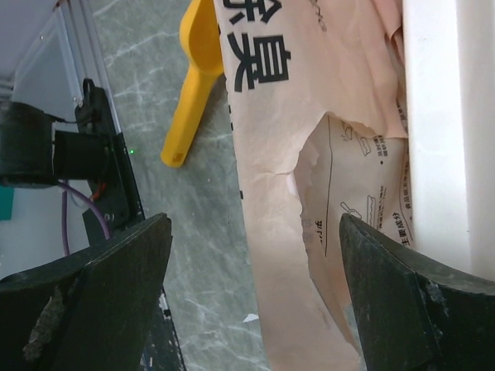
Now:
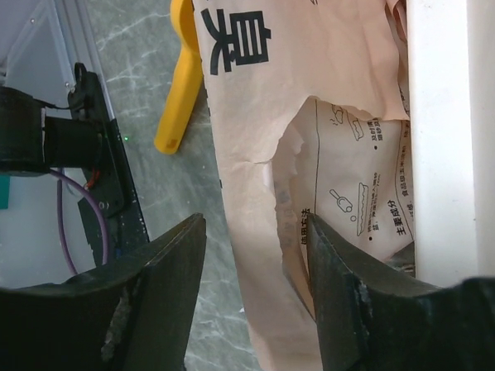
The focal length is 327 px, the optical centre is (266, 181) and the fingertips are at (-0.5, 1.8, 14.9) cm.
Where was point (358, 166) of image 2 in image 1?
[366, 179]
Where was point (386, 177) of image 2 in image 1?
[392, 190]
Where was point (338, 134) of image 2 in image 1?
[348, 149]
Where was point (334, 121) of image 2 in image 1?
[345, 137]
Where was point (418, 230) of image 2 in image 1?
[417, 240]
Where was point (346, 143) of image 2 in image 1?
[355, 158]
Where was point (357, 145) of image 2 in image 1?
[365, 159]
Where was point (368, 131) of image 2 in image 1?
[375, 147]
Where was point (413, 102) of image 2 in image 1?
[411, 123]
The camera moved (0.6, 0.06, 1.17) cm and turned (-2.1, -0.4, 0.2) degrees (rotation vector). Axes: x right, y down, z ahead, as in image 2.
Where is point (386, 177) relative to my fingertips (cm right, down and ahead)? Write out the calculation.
Match in image 1: (392, 190)
Lens distortion: small
Without the rotation = (392, 190) rotated by (2.1, 0.4, -0.2) degrees = (395, 178)
Parallax in x = 395 - 386 = 9 px, too small to triangulate
Depth by eye ≈ 15.1 cm
Right of the camera = (x - centre x) × depth / focal length = (386 - 266) × 15.1 / 327 = 5.5 cm
Down from the camera = (y - centre y) × depth / focal length = (177 - 181) × 15.1 / 327 = -0.2 cm
From the fingertips = (right, down, depth) - fingertips = (5.5, -0.2, 15.1) - (-0.5, 1.8, 14.9) = (6.0, -2.0, 0.2) cm
If I closed now, would that point be between the fingertips? no
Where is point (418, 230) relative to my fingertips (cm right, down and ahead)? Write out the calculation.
Match in image 1: (417, 240)
Lens distortion: small
Without the rotation = (417, 240) rotated by (2.1, 0.4, -0.2) degrees = (419, 227)
Parallax in y = 227 - 230 = -3 px, too small to triangulate
Depth by eye ≈ 13.1 cm
Right of the camera = (x - centre x) × depth / focal length = (418 - 266) × 13.1 / 327 = 6.1 cm
Down from the camera = (y - centre y) × depth / focal length = (230 - 181) × 13.1 / 327 = 2.0 cm
From the fingertips = (right, down, depth) - fingertips = (6.1, 2.0, 13.1) - (-0.5, 1.8, 14.9) = (6.6, 0.2, -1.8) cm
If I closed now, would that point be between the fingertips? no
